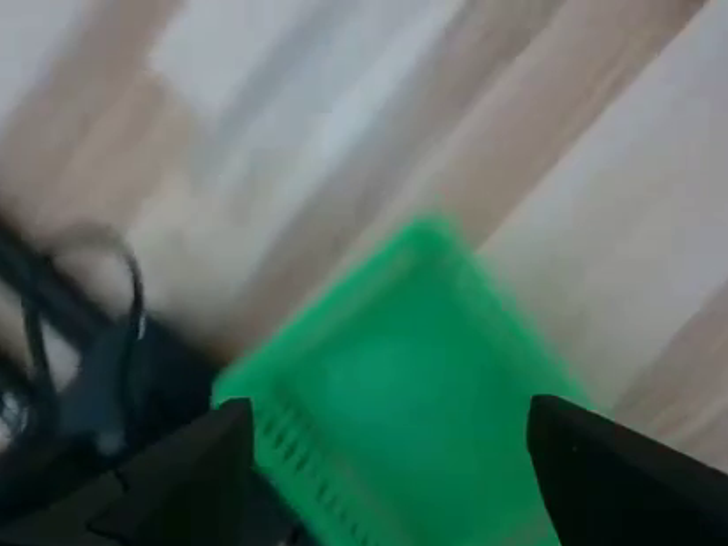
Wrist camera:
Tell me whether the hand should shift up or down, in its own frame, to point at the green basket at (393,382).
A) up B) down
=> B
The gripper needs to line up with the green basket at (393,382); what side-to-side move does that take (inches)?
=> Right 0.6 inches.
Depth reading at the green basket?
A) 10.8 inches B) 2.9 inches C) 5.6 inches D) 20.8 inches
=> A
